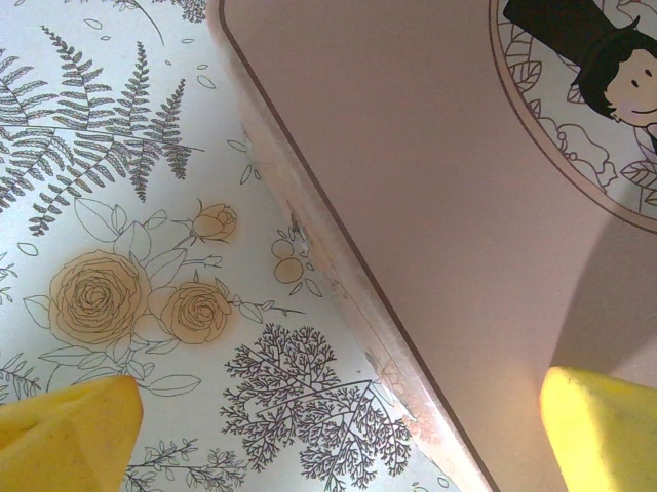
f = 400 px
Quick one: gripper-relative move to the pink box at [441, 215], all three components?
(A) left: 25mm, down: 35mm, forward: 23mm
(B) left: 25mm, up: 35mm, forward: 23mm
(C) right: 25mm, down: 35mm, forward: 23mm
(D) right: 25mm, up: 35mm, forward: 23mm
(D)
